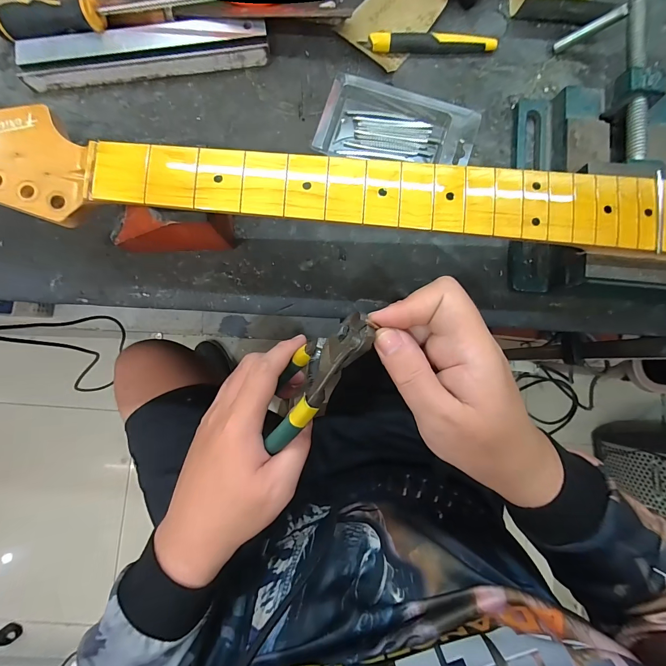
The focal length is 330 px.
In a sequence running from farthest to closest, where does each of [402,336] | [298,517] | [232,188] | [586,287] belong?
[298,517], [586,287], [232,188], [402,336]

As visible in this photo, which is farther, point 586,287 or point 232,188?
point 586,287

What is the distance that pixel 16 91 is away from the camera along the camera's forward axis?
12.65 inches

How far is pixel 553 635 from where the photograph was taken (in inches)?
8.21

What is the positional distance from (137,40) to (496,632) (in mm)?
551

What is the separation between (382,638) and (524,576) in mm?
147

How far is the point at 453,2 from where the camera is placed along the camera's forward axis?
1.096 ft

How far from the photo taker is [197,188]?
233 millimetres

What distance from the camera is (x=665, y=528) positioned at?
0.248m

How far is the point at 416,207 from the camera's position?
23.7cm

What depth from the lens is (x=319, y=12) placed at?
327mm

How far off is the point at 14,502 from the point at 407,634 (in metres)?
1.372

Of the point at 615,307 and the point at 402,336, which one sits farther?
the point at 615,307

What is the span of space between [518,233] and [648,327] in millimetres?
181

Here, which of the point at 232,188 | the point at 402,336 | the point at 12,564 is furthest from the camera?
the point at 12,564

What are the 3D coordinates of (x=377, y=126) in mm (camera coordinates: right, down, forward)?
(42, -197, 316)

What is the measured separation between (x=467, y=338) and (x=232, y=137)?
28.9 cm

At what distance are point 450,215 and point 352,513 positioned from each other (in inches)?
10.90

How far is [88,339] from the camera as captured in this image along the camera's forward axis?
41.79 inches

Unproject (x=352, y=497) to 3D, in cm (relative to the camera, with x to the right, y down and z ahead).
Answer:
(1.9, 16.6, 33.6)

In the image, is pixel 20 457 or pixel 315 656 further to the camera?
pixel 20 457

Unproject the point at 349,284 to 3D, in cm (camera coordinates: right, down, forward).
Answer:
(1.5, -4.4, 30.3)

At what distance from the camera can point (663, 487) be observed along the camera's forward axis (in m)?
0.819
